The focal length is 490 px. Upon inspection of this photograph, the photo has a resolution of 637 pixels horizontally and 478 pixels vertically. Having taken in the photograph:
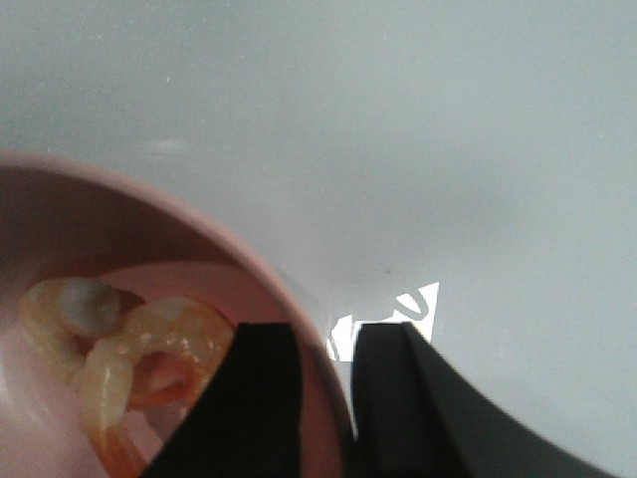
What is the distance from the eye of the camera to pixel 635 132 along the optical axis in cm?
15.1

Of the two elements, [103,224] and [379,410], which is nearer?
[379,410]

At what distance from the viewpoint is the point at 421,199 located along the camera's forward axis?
0.502 ft

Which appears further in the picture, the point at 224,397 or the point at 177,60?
the point at 177,60

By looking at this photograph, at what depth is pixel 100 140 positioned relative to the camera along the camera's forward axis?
14.7 centimetres

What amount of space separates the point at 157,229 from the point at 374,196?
67 mm

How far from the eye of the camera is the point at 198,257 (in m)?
0.15

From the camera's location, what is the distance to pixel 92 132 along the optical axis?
0.15m

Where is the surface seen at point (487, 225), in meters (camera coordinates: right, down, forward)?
(0.054, -0.001, 0.155)

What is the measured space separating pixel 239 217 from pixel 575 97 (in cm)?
10.8

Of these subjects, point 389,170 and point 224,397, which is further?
point 389,170

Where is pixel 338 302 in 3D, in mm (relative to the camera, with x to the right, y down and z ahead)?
(8, 24, 158)

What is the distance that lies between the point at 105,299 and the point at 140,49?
0.246 ft

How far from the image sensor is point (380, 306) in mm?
159

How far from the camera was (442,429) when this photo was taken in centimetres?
7.2

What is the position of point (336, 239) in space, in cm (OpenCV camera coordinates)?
(0.7, 0.4, 15.4)

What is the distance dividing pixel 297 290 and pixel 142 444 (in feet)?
0.22

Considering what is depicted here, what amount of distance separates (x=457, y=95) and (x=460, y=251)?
0.05 metres

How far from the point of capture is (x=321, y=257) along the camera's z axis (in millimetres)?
155

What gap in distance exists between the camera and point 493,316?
0.526 feet
